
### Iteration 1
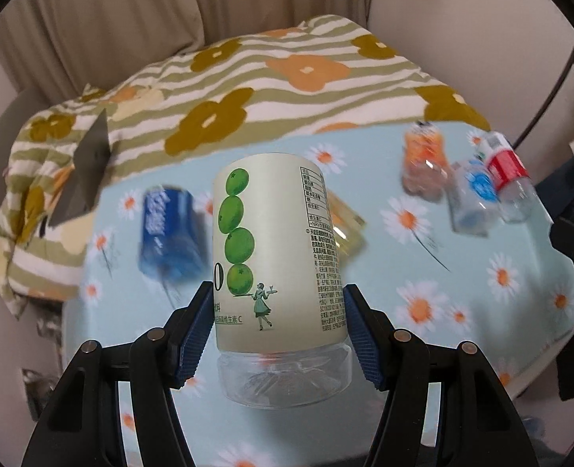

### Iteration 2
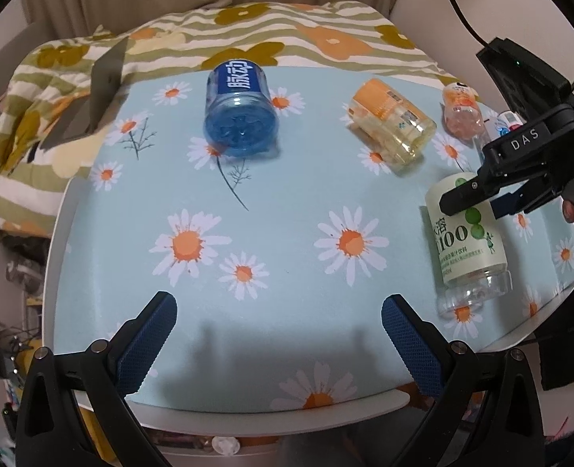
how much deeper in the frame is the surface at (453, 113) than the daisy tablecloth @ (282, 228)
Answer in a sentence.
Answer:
Relative to the daisy tablecloth @ (282, 228), the surface at (453, 113) is further back by 4.5 cm.
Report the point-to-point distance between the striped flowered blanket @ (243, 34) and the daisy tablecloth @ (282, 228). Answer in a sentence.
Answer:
The striped flowered blanket @ (243, 34) and the daisy tablecloth @ (282, 228) are 87.3 cm apart.
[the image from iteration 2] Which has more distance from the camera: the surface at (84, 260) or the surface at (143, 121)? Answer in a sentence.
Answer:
Of the surface at (143, 121) and the surface at (84, 260), the more remote from the camera is the surface at (143, 121).
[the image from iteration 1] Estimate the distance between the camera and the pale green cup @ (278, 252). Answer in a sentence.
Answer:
Looking through the camera, the pale green cup @ (278, 252) is about 9.1 cm away.
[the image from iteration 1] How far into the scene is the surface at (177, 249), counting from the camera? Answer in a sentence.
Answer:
The surface at (177, 249) is at a depth of 21.3 cm.
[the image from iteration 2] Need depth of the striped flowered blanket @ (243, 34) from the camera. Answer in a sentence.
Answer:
Seen from the camera, the striped flowered blanket @ (243, 34) lies at a depth of 66.2 cm.
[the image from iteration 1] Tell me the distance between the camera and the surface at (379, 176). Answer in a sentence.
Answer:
From the look of it, the surface at (379, 176) is 28.8 cm from the camera.
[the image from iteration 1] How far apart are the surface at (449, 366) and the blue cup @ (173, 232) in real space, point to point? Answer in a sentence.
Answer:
The 3D distance between the surface at (449, 366) and the blue cup @ (173, 232) comes to 22.9 cm.
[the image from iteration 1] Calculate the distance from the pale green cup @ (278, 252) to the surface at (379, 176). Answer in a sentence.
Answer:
The actual distance between the pale green cup @ (278, 252) and the surface at (379, 176) is close to 24.4 cm.
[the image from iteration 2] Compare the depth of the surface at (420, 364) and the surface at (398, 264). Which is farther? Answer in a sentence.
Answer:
Comparing the surface at (420, 364) with the surface at (398, 264), the object at greater depth is the surface at (398, 264).
